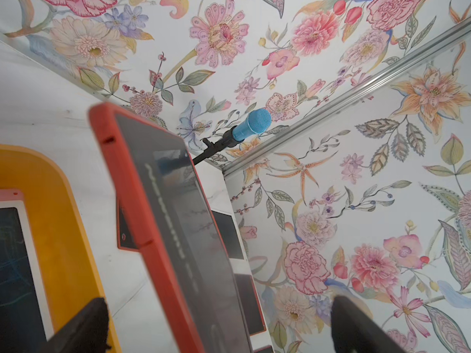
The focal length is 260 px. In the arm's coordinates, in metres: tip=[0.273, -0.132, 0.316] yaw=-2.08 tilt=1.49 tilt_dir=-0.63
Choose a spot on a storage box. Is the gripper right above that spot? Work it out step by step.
Storage box: pixel (64, 221)
Where the gripper would land: below the image
Error right in the image ≈ -0.002 m
Error up in the image ≈ 0.174 m
Image right, in the arm's axes = (cos(yaw), sin(yaw)) = (cos(-2.08), sin(-2.08)) = (-0.487, -0.873)
Image up, in the arm's axes = (-sin(yaw), cos(yaw)) = (0.873, -0.487)
Move = error right × image right + error up × image up = -0.002 × (-0.487, -0.873) + 0.174 × (0.873, -0.487) = (0.153, -0.083) m
Goal = tip + move = (0.273, -0.132) + (0.153, -0.083) = (0.426, -0.215) m
Length of the move = √(0.153² + (-0.083)²) = 0.174 m
Lined up (within 0.02 m)? 0.174 ≥ 0.02, so no
